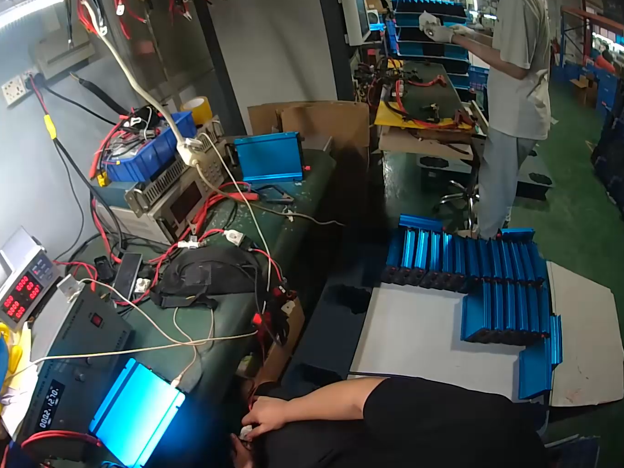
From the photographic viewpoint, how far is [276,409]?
0.560 meters

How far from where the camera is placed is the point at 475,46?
0.696 metres

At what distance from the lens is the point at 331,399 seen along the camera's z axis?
447 millimetres

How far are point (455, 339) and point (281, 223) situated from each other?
2.895 feet

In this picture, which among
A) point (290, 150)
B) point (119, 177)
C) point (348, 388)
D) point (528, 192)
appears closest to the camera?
point (348, 388)

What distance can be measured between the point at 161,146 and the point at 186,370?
597 mm

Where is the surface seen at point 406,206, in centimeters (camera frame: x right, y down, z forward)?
(64.4, -18.0, 182.1)

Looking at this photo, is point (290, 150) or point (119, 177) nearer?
point (119, 177)

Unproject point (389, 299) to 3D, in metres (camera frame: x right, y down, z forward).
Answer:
(0.360, 0.301, 1.242)

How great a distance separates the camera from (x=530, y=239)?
1.156 metres

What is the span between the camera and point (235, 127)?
5.319 ft

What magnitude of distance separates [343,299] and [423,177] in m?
1.170

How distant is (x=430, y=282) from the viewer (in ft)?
3.909

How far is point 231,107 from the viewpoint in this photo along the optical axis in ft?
4.989

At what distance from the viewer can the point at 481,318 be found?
955 mm

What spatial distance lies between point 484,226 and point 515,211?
2.076 ft

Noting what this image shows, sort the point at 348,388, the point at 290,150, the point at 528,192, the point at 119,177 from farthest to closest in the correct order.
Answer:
the point at 528,192 → the point at 290,150 → the point at 119,177 → the point at 348,388

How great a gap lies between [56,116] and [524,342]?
82.50 inches

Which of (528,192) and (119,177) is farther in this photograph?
(528,192)

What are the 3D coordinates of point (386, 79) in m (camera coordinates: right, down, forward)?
(0.442, -0.864, 1.386)

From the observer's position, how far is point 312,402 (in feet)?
1.596

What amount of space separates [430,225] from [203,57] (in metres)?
1.552
